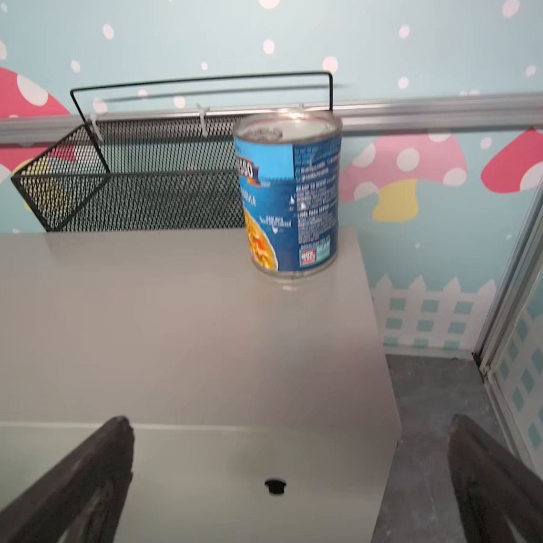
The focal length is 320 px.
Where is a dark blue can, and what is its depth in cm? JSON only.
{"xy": [289, 144], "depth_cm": 21.3}
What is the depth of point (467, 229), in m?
0.521
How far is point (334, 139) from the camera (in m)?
0.230
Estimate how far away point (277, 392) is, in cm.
19.4
